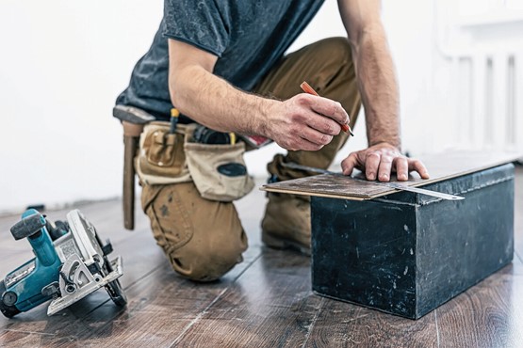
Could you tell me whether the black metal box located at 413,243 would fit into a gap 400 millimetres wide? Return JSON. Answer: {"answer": true}
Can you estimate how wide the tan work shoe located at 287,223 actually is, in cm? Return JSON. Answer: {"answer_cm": 11}
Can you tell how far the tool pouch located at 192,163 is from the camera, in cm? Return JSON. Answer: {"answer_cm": 160}
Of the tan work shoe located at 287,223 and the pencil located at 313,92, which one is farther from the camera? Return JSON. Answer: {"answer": "tan work shoe"}
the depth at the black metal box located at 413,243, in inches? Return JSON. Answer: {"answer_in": 50}
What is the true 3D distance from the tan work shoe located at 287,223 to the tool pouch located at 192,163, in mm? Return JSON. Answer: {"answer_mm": 252}
